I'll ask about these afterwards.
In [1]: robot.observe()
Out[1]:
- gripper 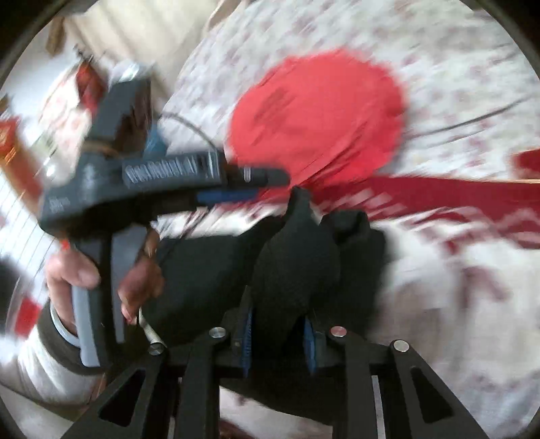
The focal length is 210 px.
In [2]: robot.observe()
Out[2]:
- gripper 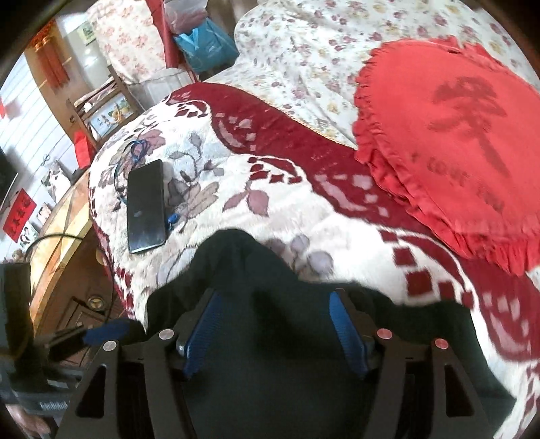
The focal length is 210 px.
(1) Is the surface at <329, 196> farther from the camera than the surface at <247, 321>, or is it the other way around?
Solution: The surface at <329, 196>
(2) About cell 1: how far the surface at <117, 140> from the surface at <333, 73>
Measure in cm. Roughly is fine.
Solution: ~37 centimeters
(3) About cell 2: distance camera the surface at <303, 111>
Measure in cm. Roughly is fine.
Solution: ~39 centimeters
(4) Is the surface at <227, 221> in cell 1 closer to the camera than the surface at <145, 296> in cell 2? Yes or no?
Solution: No
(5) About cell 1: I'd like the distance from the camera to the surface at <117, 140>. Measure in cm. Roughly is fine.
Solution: ~9 centimeters
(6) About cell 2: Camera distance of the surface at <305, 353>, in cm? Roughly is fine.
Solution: ~13 centimeters
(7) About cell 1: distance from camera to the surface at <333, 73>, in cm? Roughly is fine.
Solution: ~28 centimeters
